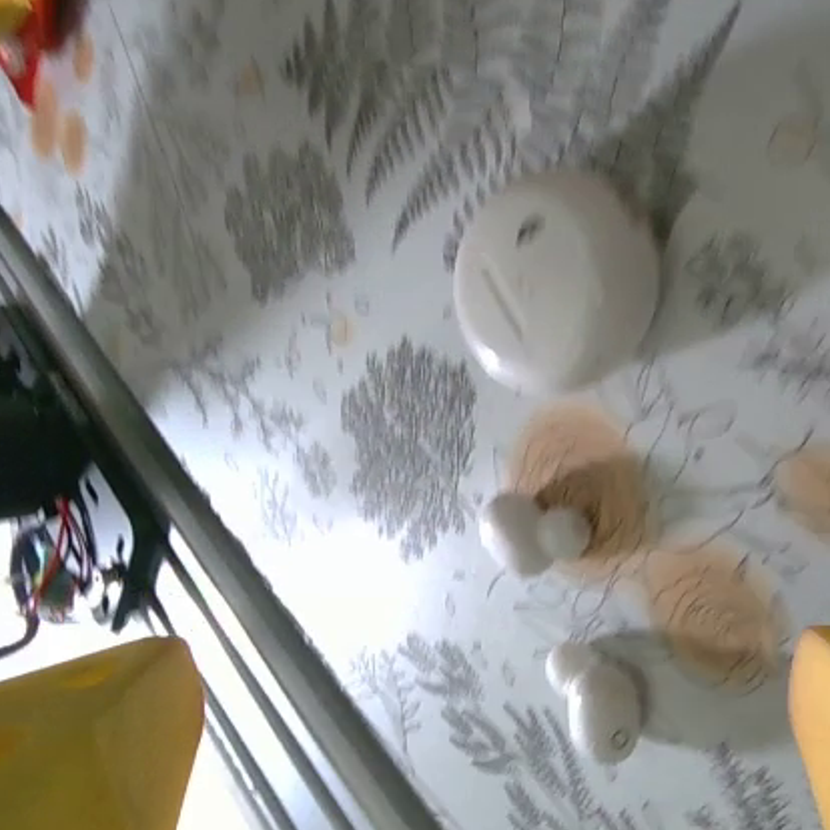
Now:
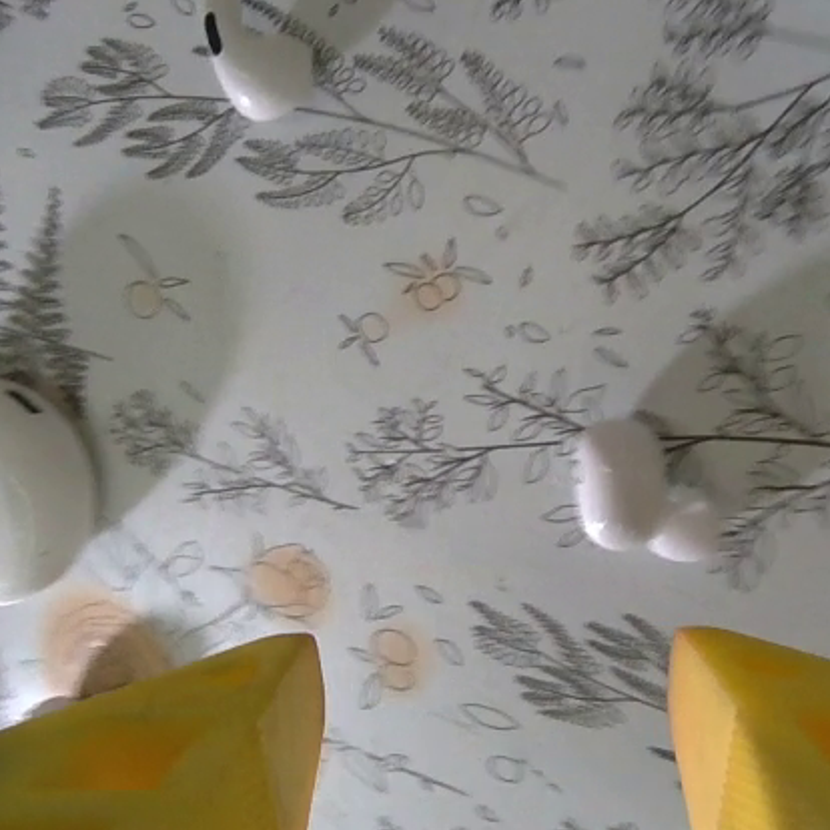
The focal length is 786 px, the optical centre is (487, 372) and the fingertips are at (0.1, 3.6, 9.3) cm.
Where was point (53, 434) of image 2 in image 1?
[642, 251]
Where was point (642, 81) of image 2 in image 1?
out of view
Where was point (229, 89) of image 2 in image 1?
out of view
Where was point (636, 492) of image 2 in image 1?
out of view
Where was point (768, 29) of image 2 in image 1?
out of view
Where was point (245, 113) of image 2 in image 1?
out of view
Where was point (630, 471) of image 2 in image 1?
out of view
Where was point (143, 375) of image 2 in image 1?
[751, 224]
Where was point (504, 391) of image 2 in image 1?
out of view
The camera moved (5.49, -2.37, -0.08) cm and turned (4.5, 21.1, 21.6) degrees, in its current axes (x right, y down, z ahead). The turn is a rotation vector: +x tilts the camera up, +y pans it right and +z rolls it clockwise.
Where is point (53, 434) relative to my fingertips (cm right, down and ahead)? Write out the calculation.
Match in image 1: (642, 251)
Lens distortion: small
Corrected for the turn = (642, 251) rotated by (-4.5, -21.1, -21.6) degrees = (312, 319)
Parallax in x = 312 − 53 = 259 px
Pixels from centre = 312 − 487 = -175 px
Depth = (focal length × move right − pixels from centre × move ahead) ÷ parallax = (786 × 5.49 − (-175) × (-0.08)) ÷ 259 = (4315.14 − 14) ÷ 259 = 4301.14 ÷ 259 = 16.6 cm
Right of the camera = (x − centre x) × depth ÷ focal length = (53 − 487) × 16.6 ÷ 786 = -9.2 cm
Down from the camera = (y − centre y) × depth ÷ focal length = (434 − 372) × 16.6 ÷ 786 = 1.3 cm
Offset = (right, down, depth) − fingertips = (-9.2, 1.3, 16.6) − (0.1, 3.6, 9.3) = (-9.3, -2.3, 7.3) cm
Would closing now pinch that exact spot? no
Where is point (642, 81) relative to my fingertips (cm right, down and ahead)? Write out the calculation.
Match in image 1: out of view, so can't triangulate
Estimated depth ≈ 12.5 cm
Right of the camera = (x − centre x) × depth ÷ focal length = (642 − 487) × 12.5 ÷ 786 = 2.5 cm
Down from the camera = (y − centre y) × depth ÷ focal length = (81 − 372) × 12.5 ÷ 786 = -4.6 cm
Offset = (right, down, depth) − fingertips = (2.5, -4.6, 12.5) − (0.1, 3.6, 9.3) = (2.4, -8.2, 3.2) cm
Would closing now pinch that exact spot? no
